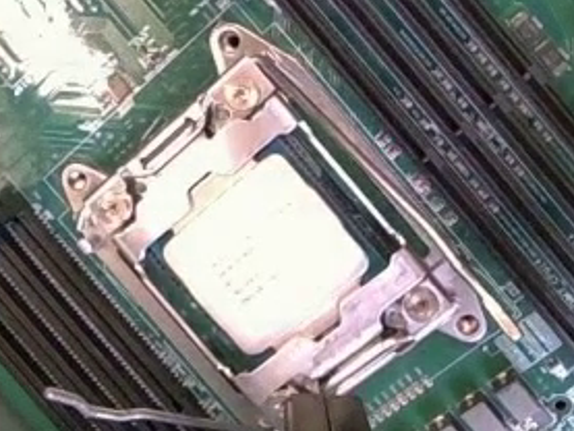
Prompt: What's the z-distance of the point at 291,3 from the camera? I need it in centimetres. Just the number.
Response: 19.9

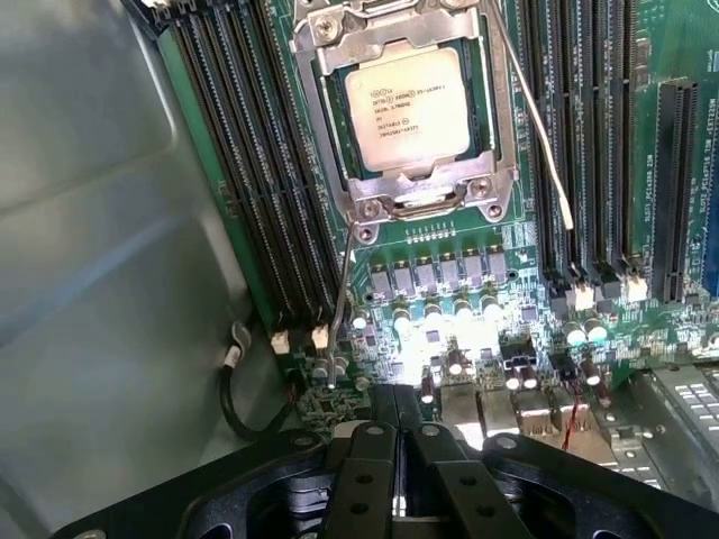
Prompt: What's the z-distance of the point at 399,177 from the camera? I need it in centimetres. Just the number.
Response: 17.6

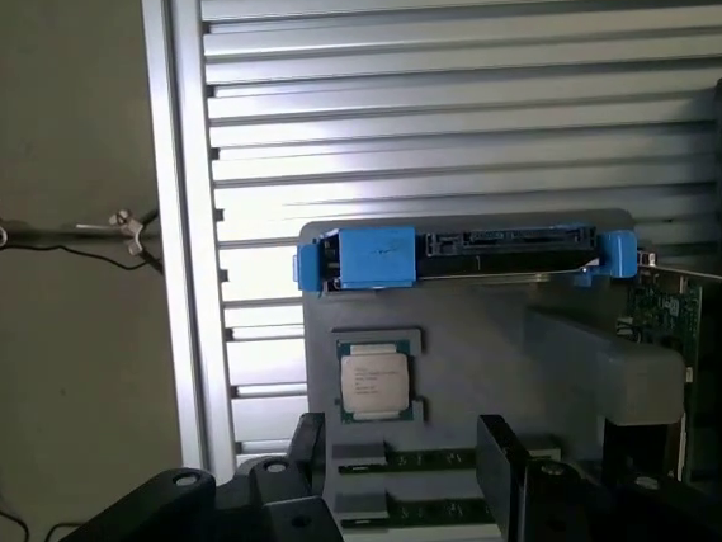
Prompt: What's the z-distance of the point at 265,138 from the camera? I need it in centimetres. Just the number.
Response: 32.9

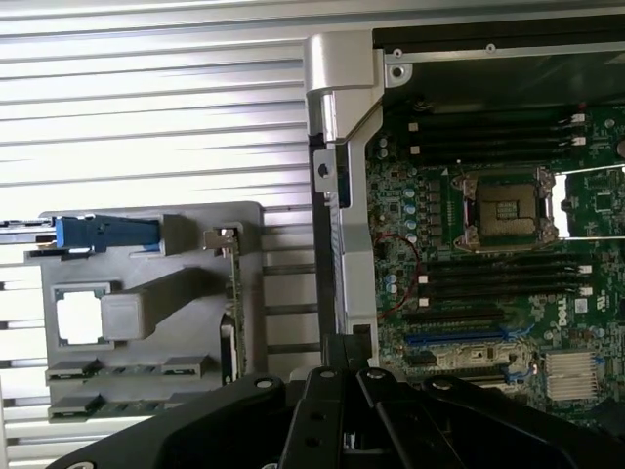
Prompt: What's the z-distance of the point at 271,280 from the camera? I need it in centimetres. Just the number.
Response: 38.0

